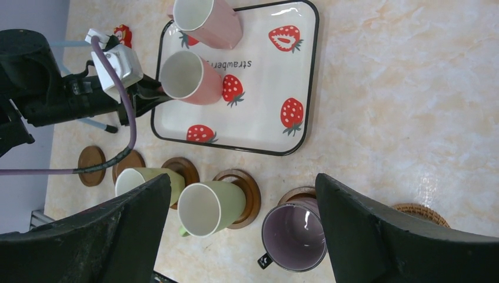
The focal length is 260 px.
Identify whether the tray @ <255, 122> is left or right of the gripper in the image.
Confirmed: right.

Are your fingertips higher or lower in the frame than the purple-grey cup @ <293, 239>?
The fingertips are higher in the frame.

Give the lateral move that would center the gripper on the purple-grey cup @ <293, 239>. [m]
Roughly 0.075 metres right.

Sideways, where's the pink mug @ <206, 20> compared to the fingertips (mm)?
It comes to 60 millimetres left.

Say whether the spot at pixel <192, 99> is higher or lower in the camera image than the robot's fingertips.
The spot at pixel <192, 99> is higher in the camera image.

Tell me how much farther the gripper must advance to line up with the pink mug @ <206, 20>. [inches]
Estimated 12.2 inches.

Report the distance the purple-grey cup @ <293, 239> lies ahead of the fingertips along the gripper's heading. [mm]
65 millimetres forward.

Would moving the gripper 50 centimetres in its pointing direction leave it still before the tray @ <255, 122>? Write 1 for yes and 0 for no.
0

